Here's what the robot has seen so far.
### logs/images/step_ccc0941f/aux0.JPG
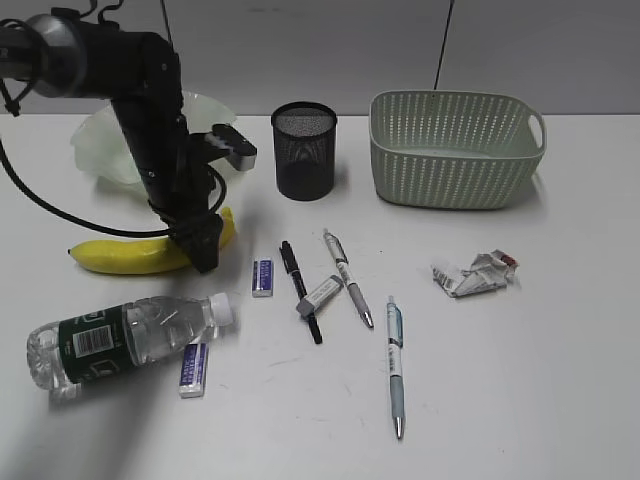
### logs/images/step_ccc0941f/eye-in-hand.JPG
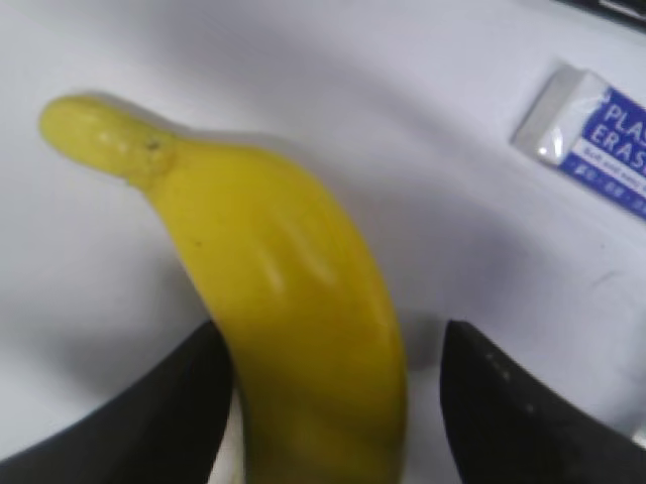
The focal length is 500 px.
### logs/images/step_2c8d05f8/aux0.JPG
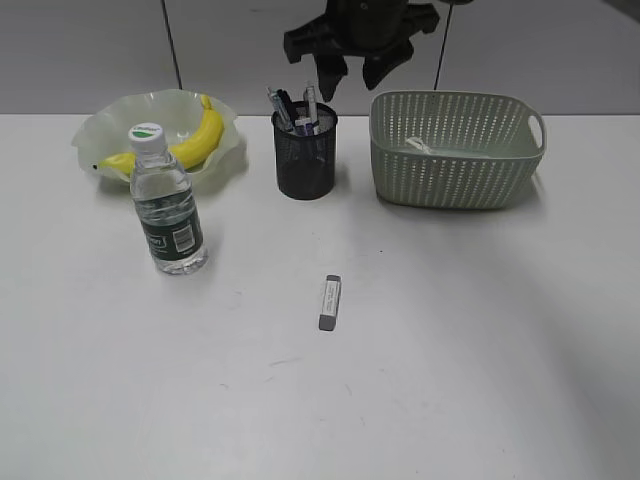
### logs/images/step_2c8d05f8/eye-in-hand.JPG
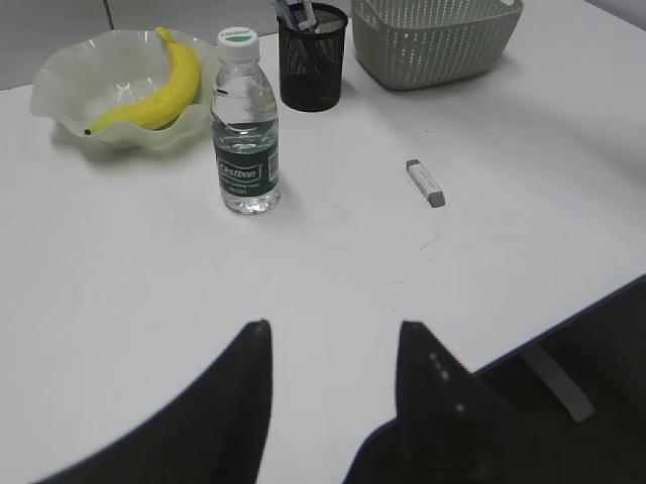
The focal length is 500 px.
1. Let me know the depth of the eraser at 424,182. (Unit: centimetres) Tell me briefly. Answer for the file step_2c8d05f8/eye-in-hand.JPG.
Maybe 51.9 cm.
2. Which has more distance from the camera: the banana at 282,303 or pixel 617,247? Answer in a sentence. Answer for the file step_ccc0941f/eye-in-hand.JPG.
Pixel 617,247 is further away.
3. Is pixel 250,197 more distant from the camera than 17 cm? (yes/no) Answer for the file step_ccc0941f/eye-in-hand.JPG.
no
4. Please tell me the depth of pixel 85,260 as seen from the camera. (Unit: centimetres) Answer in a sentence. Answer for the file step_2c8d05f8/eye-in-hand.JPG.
I'd estimate 43.9 cm.
